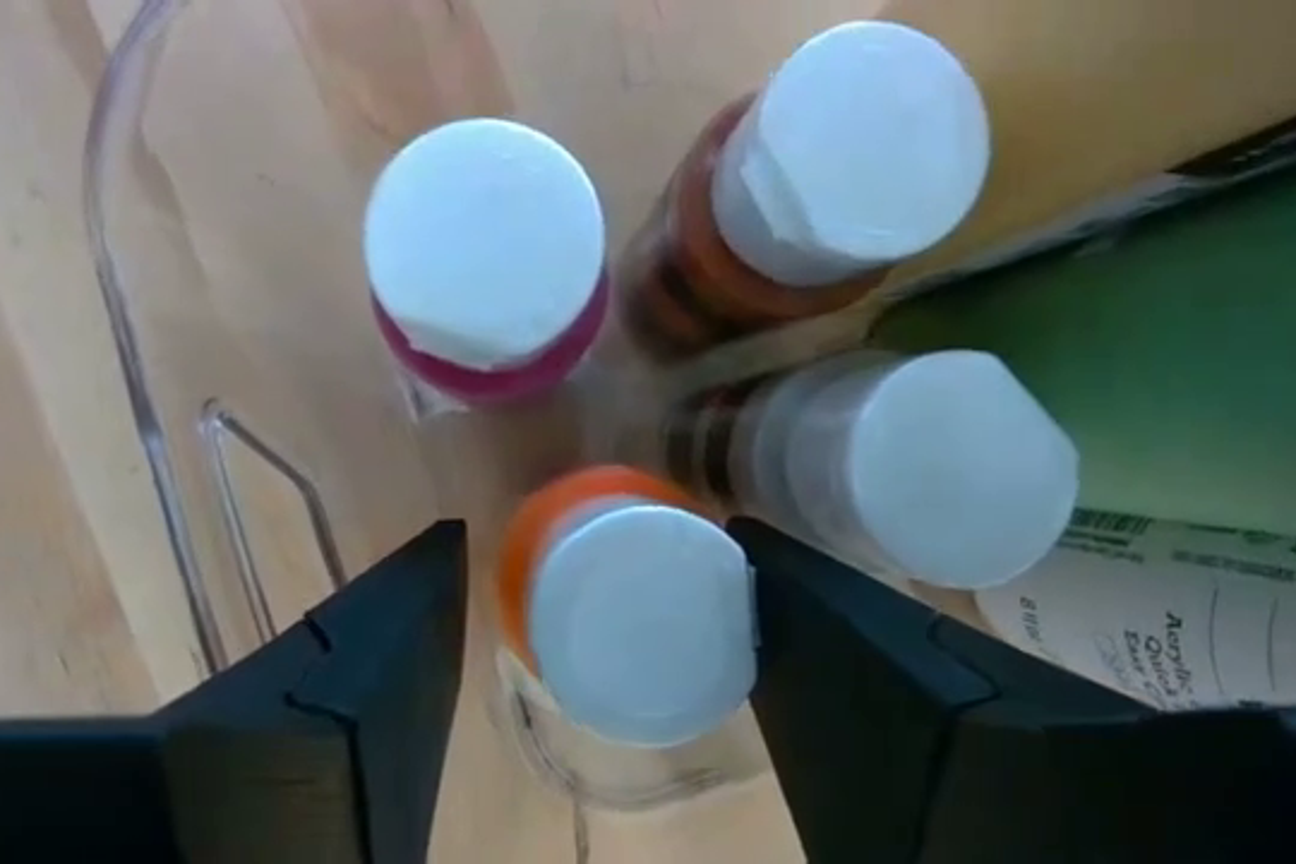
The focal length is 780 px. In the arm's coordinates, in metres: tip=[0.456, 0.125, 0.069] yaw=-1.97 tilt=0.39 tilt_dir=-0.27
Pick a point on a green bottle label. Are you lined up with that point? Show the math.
Green bottle label: at (1134, 382)
Where the gripper would land: (613, 557)
Error right in the image ≈ 0.071 m
Error up in the image ≈ 0.024 m
Image right, in the arm's axes = (cos(yaw), sin(yaw)) = (cos(-1.97), sin(-1.97)) = (-0.389, -0.921)
Image up, in the arm's axes = (-sin(yaw), cos(yaw)) = (0.921, -0.389)
Move = error right · image right + error up · image up = 0.071 · (-0.389, -0.921) + 0.024 · (0.921, -0.389) = (-0.006, -0.075) m
Goal = tip + move = (0.456, 0.125) + (-0.006, -0.075) = (0.450, 0.050) m
Distance to move = √((-0.006)² + (-0.075)²) = 0.075 m
Lined up (within 0.02 m)? 0.075 ≥ 0.02, so no
